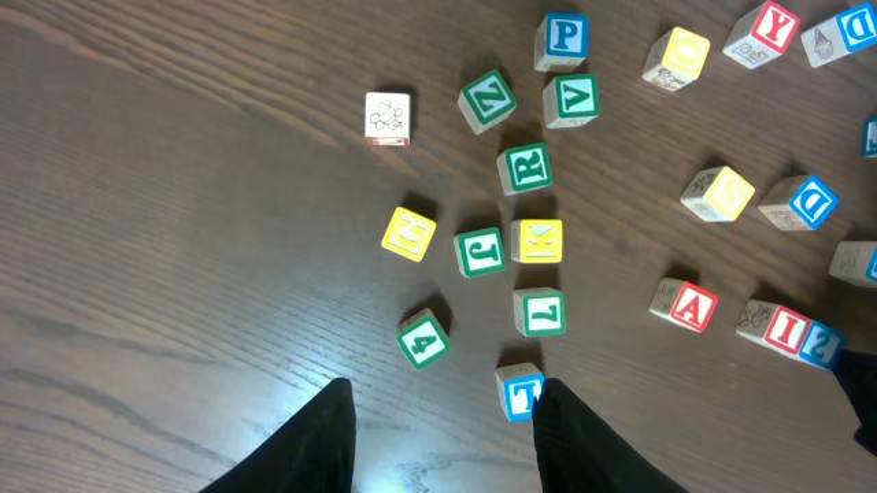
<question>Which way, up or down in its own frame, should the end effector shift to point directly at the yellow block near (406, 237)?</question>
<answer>down</answer>
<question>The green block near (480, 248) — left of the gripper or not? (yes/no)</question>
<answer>no</answer>
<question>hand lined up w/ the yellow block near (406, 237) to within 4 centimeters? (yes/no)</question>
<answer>no</answer>
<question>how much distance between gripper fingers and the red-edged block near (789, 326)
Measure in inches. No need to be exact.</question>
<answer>14 inches</answer>
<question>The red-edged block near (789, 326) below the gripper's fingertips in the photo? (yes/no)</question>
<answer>no</answer>
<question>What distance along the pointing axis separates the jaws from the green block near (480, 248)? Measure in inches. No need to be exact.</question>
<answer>8 inches</answer>
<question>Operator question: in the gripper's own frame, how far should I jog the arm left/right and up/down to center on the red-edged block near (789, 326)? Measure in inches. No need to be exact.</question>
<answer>right 10 inches / down 5 inches</answer>
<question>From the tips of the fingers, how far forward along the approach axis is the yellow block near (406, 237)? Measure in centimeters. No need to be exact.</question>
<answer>21 centimeters</answer>
